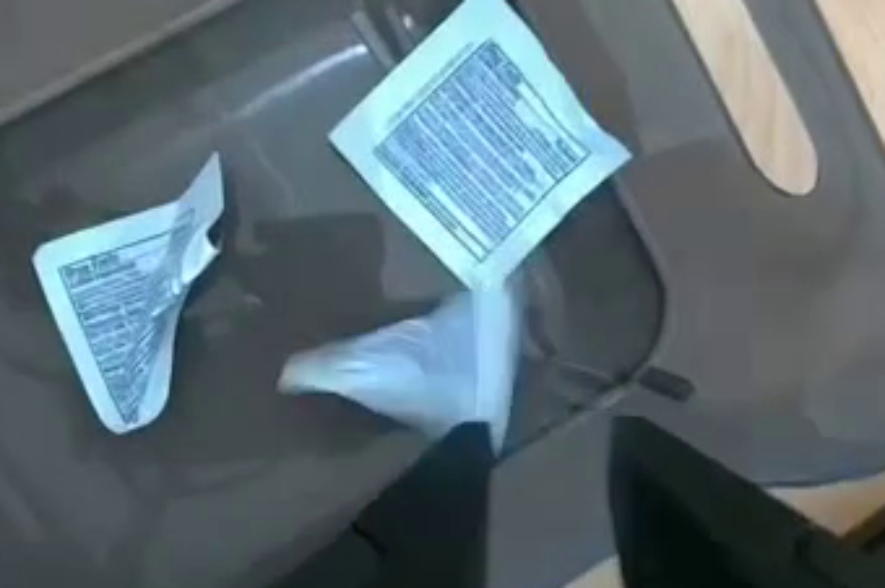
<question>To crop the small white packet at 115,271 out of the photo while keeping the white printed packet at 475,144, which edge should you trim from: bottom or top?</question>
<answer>bottom</answer>
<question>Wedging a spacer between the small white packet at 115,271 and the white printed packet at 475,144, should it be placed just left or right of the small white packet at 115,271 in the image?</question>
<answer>right</answer>
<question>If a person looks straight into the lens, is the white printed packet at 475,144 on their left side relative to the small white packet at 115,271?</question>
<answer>yes</answer>
